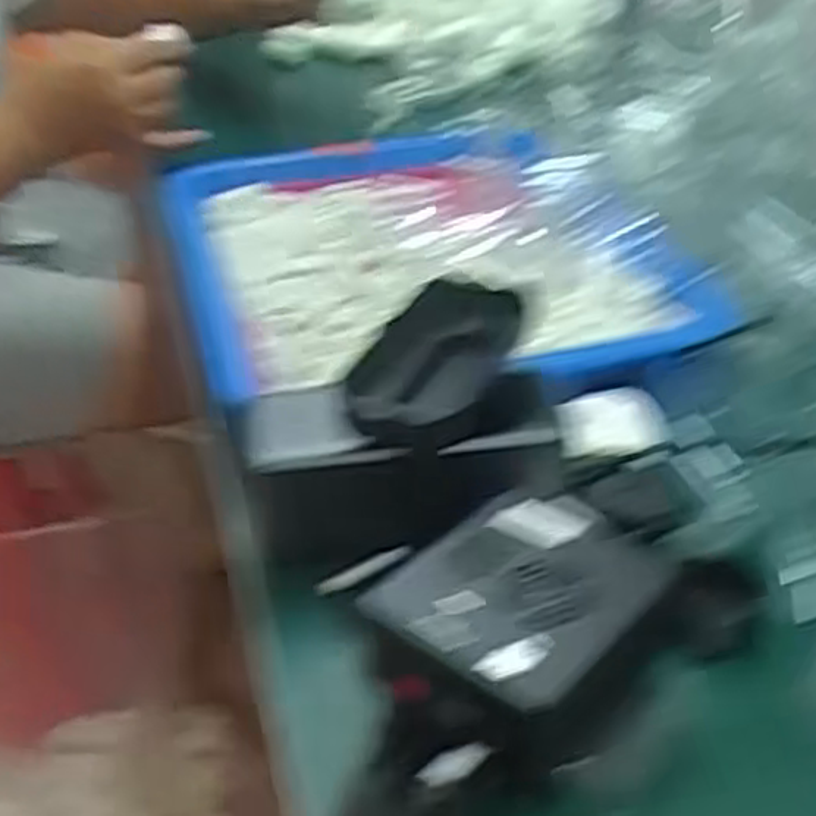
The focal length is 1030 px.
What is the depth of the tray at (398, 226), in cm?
61.0
